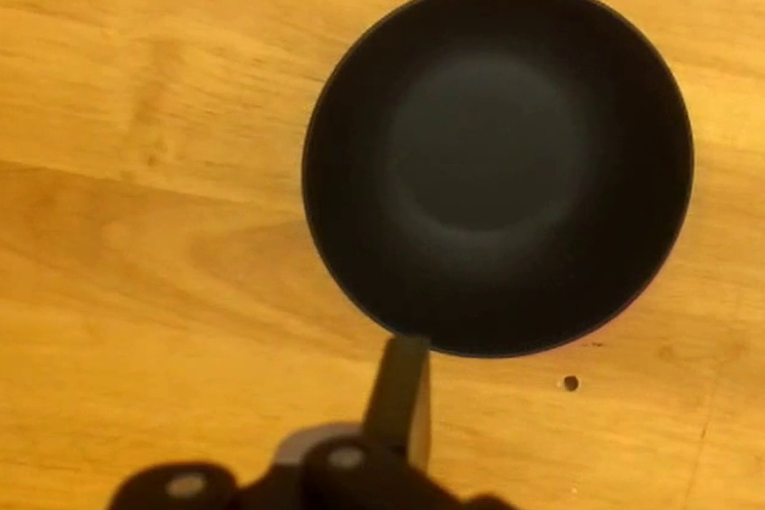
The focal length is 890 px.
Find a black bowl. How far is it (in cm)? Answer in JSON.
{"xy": [498, 160], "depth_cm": 46.3}
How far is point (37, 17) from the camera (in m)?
0.451
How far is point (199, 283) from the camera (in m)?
0.485
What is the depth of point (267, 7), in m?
0.450
